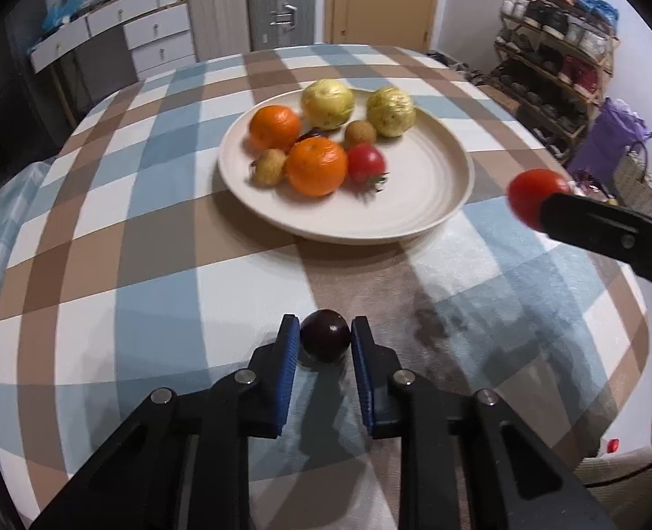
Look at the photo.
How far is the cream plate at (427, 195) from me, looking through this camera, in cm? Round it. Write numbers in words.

twenty centimetres

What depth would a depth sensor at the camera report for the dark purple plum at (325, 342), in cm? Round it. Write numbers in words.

twelve centimetres

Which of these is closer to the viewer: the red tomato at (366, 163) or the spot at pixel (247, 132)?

the red tomato at (366, 163)

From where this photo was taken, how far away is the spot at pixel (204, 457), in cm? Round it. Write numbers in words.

five centimetres

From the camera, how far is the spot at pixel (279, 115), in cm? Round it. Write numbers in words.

nineteen centimetres

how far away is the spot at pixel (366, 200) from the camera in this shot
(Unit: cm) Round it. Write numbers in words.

nineteen centimetres

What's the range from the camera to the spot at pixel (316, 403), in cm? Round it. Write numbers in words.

thirteen centimetres

